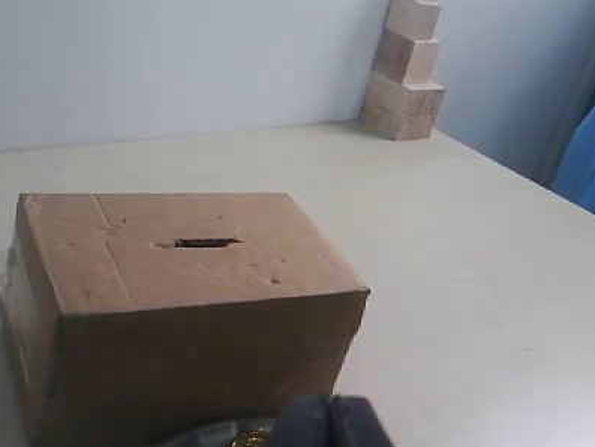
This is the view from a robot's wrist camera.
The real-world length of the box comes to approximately 8.7 inches.
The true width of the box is 6.1 inches.
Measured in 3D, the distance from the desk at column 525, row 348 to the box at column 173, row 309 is 14.3 inches.
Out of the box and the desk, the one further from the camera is the desk.
